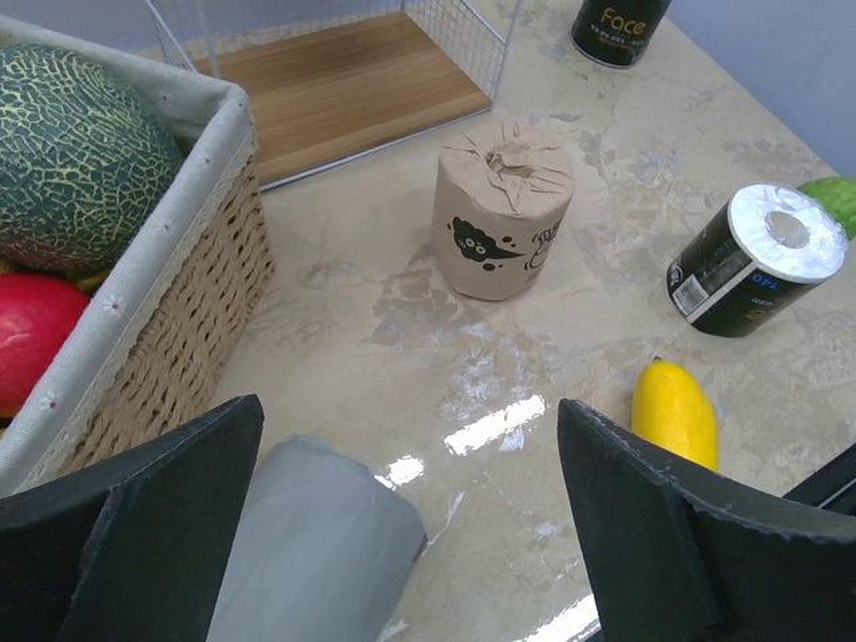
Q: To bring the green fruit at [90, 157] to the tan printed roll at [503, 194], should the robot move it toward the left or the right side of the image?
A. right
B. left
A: A
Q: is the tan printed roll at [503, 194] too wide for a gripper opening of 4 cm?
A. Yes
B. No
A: A
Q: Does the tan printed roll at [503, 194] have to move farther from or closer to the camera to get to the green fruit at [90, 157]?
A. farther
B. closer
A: B
